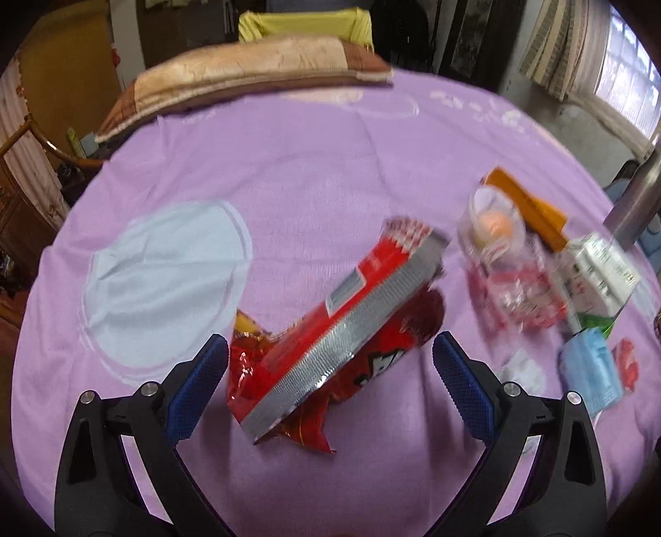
A string stretched from the spot at pixel (235, 400) to the spot at pixel (224, 102) would measure eighteen inches.
In this image, the depth of the spot at pixel (244, 156) is roughly nine inches.
Comparing how far the spot at pixel (235, 400) and the spot at pixel (306, 301) are from the camera, the nearer is the spot at pixel (235, 400).
Of the two, the spot at pixel (368, 145) and the spot at pixel (224, 102), the one nearest the camera is the spot at pixel (368, 145).
In this photo, of the spot at pixel (143, 170) and the spot at pixel (483, 89), the more distant one is the spot at pixel (483, 89).
